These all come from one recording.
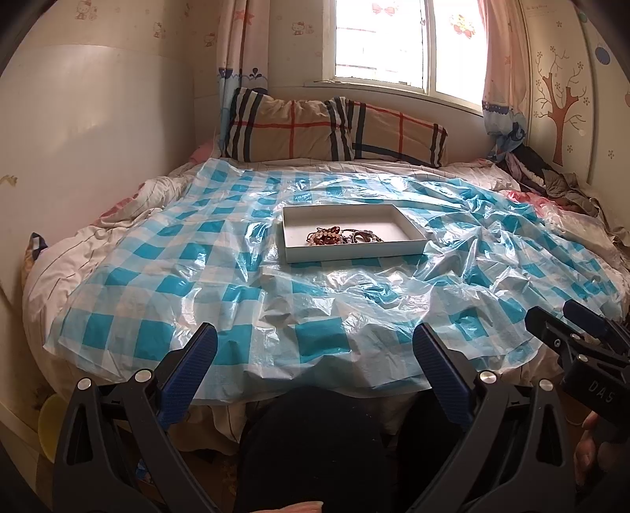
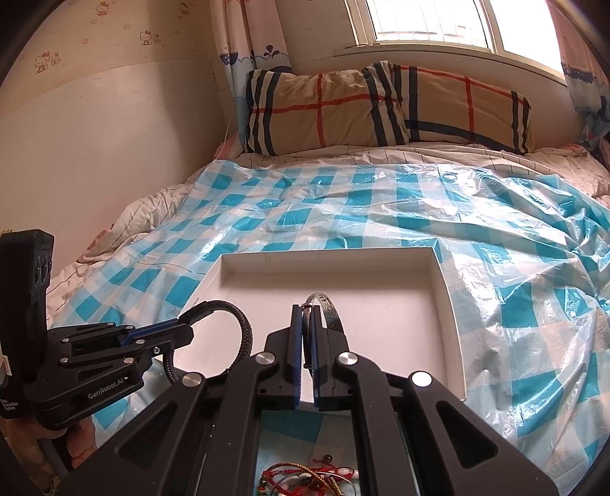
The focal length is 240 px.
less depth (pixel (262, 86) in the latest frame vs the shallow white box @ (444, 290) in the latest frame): The shallow white box @ (444, 290) in the latest frame
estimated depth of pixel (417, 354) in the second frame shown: 19 cm
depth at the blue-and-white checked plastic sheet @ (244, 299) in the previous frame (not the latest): 34 cm
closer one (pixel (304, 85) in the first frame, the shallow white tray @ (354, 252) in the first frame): The shallow white tray @ (354, 252) in the first frame
